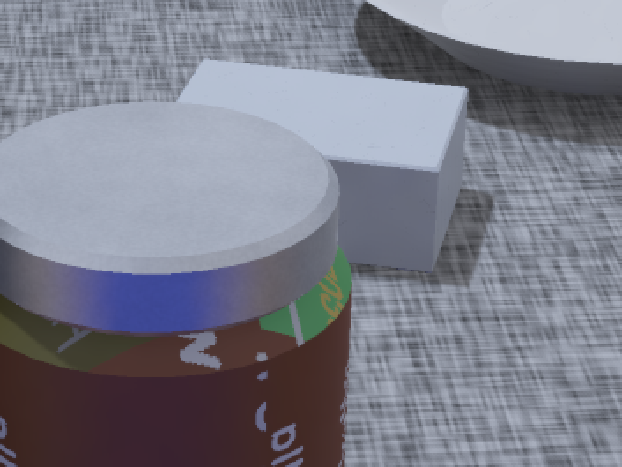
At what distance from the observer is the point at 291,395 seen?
0.38 metres

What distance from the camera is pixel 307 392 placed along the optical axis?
0.38m

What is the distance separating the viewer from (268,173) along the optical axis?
388 millimetres

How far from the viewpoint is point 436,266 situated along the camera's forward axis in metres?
0.58

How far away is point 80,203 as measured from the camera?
1.232ft

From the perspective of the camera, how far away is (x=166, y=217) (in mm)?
372
